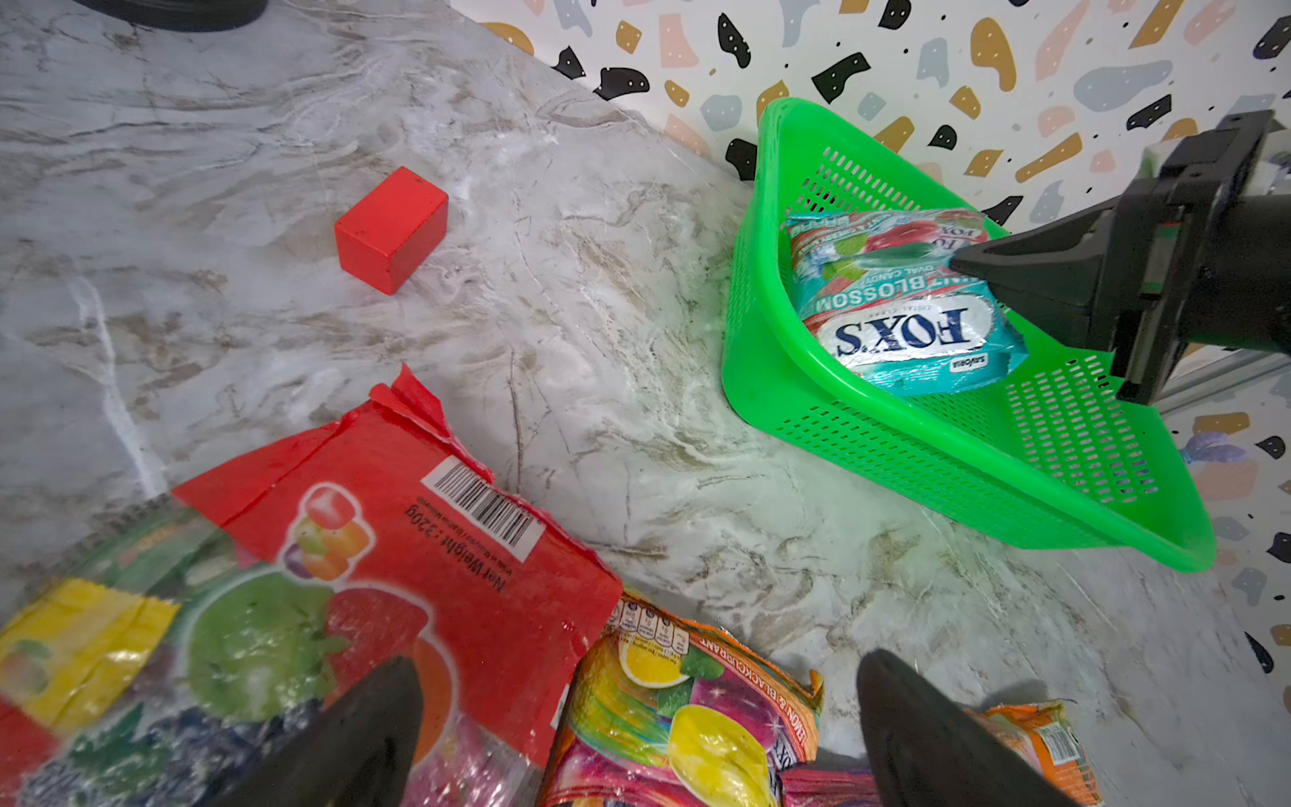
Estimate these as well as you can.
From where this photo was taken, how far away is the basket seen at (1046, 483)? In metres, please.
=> I'd say 0.248 m.
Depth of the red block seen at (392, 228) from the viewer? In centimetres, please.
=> It's 22.6 cm away.
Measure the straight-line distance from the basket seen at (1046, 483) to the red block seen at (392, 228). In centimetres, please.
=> Looks like 36.8 cm.
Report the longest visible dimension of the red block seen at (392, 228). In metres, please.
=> About 0.062 m.
